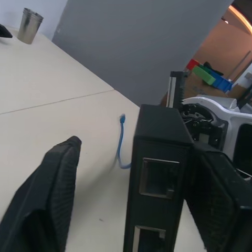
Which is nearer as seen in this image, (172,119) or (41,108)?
(172,119)

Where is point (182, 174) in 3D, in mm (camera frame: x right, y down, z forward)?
(20, 18, 77)

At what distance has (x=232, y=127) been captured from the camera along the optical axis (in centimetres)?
15.3

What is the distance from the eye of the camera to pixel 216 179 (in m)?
0.070

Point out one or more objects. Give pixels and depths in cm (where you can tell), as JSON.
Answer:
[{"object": "small black box", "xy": [159, 173], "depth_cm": 7.9}, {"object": "blue Ethernet cable", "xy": [121, 144]}, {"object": "table", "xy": [5, 99]}]

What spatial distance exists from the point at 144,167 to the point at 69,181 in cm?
2.9

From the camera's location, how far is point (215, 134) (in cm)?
15.5

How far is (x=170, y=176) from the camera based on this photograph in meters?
0.078

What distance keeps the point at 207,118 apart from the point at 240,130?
0.023m

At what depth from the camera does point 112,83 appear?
0.787 m

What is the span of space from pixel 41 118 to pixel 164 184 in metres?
0.311

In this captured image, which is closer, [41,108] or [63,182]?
[63,182]

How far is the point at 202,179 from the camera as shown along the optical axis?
7.9 centimetres

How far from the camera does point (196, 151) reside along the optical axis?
0.280 feet

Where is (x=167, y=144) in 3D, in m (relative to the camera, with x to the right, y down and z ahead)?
(0.015, 0.007, 0.077)

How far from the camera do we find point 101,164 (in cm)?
34.0

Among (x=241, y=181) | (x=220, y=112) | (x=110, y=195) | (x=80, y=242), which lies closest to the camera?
(x=241, y=181)

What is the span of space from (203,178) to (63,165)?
0.051 metres
